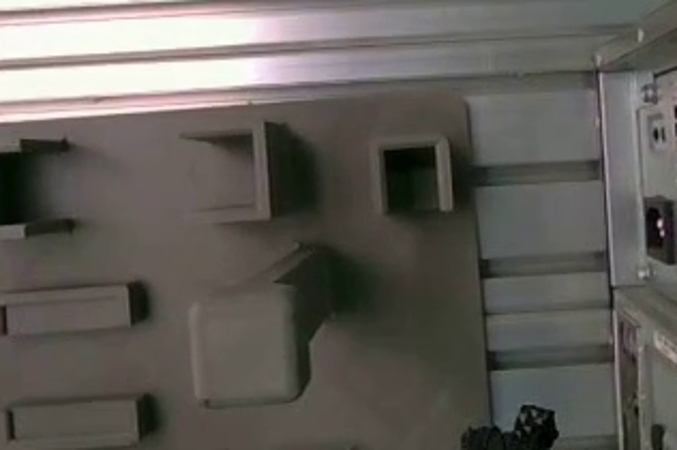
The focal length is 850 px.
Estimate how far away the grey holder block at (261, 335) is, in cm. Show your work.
True size: about 3.3 cm
Opposite edges: (257, 278), (266, 404)
Size in pixels = sqrt((266 - 257)^2 + (404 - 278)^2) = 126 px
Depth = focal length * true size / size in pixels = 850 * 3.3 / 126 = 22.3 cm
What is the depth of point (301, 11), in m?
0.37
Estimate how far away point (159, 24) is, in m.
0.37
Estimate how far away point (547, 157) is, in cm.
36.9
